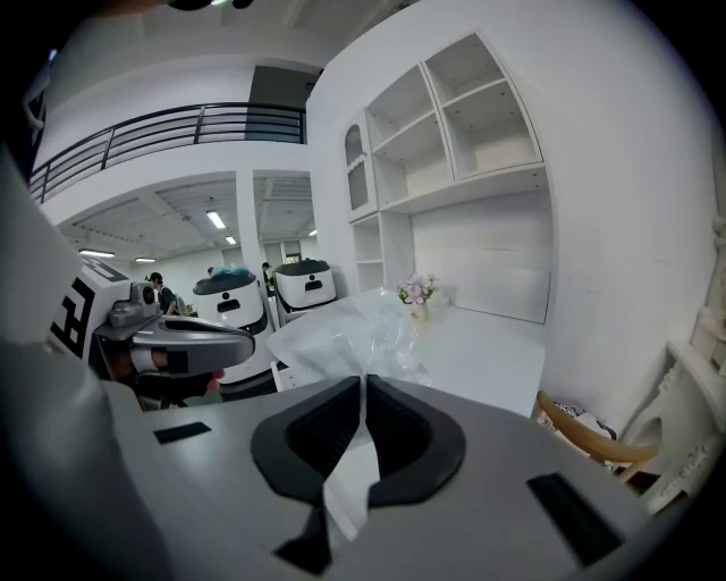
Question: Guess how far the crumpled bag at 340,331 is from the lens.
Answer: 11.7 centimetres

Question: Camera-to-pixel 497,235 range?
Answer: 58.4 centimetres

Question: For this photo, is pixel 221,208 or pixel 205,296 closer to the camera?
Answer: pixel 205,296

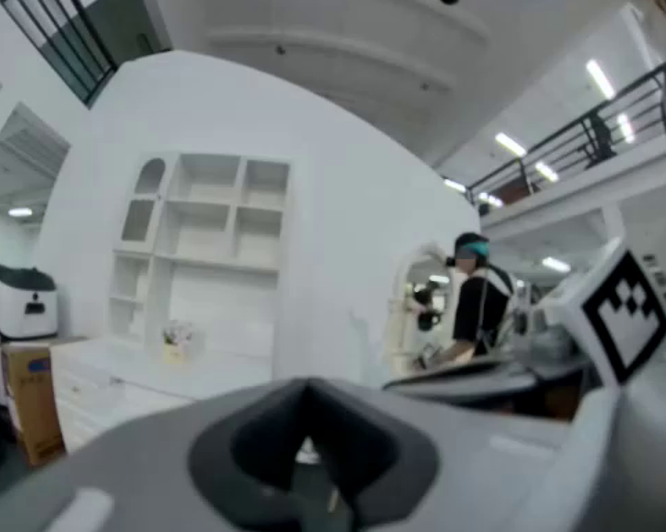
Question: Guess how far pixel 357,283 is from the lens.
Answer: 135.4 centimetres

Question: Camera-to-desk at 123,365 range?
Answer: 52.1 centimetres

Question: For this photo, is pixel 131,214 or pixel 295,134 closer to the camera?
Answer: pixel 131,214

